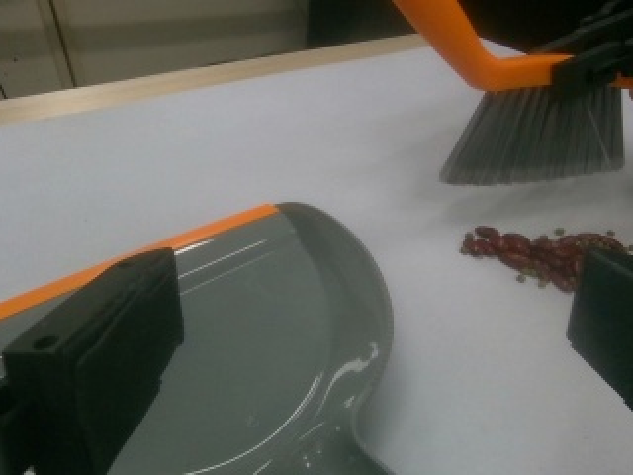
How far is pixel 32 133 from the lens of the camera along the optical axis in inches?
12.61

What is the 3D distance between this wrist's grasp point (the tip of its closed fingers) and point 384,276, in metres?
0.129

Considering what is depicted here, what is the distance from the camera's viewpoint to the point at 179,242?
238mm

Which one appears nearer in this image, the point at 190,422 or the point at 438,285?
the point at 190,422

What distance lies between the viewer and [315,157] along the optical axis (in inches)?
13.10

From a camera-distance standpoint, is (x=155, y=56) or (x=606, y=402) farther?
(x=155, y=56)

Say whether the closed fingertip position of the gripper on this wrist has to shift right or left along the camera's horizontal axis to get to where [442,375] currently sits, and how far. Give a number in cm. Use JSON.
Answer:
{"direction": "right", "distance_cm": 4.3}

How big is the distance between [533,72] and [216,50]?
4.972 ft

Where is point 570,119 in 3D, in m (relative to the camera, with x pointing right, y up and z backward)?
(0.158, 0.073, -0.259)

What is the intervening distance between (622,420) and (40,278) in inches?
11.07

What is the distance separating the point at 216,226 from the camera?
0.252m

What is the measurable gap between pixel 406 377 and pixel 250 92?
320mm

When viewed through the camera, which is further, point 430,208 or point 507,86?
point 430,208

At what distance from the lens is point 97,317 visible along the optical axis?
6.5cm

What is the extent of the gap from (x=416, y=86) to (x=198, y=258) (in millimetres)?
349

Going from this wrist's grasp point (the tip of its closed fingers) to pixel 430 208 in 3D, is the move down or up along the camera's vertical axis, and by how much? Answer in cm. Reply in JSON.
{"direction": "up", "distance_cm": 2.7}

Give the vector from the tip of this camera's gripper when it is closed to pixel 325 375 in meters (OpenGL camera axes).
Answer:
(-0.010, -0.053, -0.075)

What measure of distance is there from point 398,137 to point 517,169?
0.419 ft

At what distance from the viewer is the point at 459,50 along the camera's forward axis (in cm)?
22.6

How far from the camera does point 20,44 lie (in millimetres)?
1174

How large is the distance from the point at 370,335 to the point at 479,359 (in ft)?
0.175

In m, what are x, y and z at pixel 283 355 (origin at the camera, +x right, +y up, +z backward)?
(-0.014, -0.053, -0.194)

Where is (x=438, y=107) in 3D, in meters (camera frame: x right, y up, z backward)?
(0.124, 0.132, -0.431)

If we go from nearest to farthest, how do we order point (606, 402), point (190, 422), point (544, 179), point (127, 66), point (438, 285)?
point (190, 422)
point (606, 402)
point (438, 285)
point (544, 179)
point (127, 66)

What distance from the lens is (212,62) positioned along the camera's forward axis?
157.1 centimetres

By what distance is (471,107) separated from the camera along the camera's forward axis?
1.441ft

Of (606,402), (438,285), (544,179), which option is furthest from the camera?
(544,179)
